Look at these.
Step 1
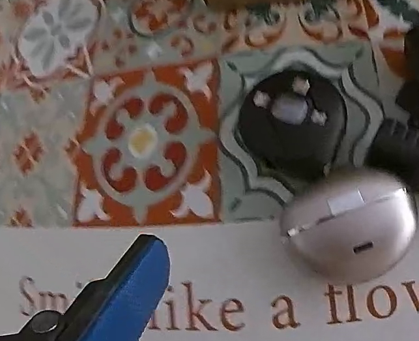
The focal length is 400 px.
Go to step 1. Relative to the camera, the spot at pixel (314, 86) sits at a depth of 0.189 m.
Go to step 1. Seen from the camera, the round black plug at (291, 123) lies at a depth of 0.185 m.
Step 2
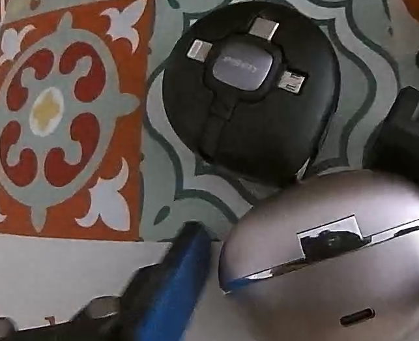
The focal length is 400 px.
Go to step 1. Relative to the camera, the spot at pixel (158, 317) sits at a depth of 0.204 m.
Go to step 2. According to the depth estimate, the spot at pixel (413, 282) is 0.087 m from the camera.
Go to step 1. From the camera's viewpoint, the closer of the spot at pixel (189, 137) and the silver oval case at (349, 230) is the silver oval case at (349, 230).
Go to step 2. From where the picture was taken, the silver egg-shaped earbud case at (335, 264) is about 0.090 m away.
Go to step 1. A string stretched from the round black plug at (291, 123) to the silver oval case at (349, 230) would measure 0.057 m.
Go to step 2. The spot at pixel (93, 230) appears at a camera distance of 0.143 m.
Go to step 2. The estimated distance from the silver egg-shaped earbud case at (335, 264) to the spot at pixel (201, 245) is 0.042 m.
